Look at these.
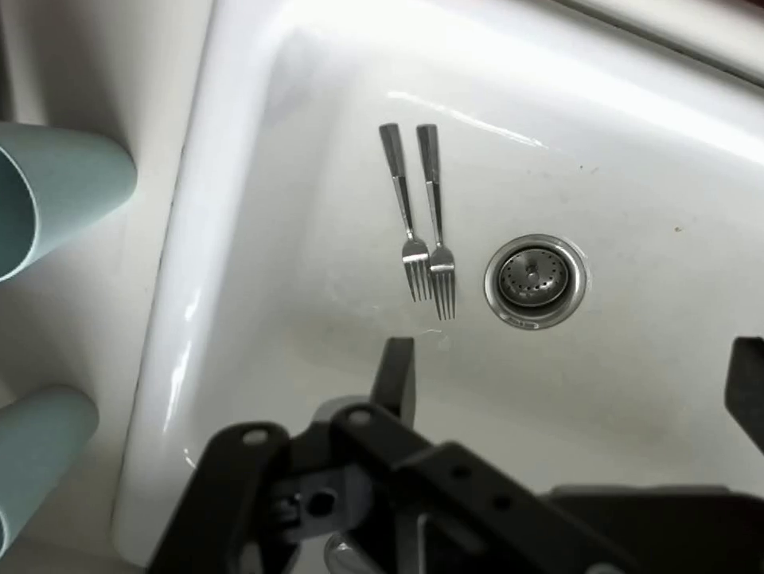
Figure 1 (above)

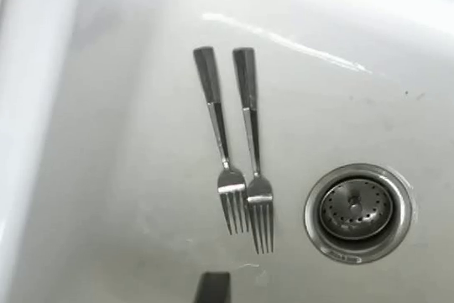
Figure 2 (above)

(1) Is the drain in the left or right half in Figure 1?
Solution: Right.
